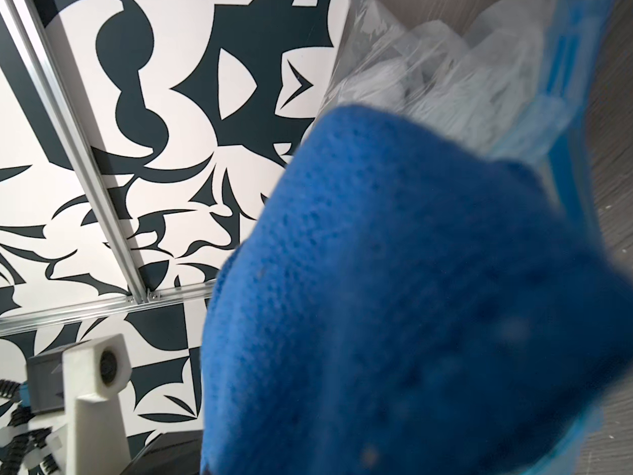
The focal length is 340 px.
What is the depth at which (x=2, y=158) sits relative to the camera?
477 millimetres

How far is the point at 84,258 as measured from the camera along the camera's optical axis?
2.343 feet

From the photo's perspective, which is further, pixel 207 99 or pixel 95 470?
pixel 207 99

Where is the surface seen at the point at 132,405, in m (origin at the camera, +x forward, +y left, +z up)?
(0.790, 0.452, -0.382)

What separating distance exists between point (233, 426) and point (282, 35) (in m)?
0.54

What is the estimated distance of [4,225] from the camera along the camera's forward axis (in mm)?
570

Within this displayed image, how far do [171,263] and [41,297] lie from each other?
1.051ft

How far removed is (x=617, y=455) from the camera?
247 millimetres

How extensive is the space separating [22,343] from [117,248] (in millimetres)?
410

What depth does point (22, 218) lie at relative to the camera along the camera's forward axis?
22.53 inches

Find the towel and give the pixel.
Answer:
[409, 314]

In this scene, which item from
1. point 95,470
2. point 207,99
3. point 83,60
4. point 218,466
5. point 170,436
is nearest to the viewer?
point 218,466

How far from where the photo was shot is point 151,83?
0.48 metres

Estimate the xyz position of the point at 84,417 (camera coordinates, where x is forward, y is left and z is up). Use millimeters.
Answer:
(171, 124, -90)

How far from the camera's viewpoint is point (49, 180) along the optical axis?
537 mm

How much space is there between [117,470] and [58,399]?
0.05 m

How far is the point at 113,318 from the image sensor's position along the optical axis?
884mm

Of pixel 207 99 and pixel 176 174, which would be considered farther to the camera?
pixel 176 174
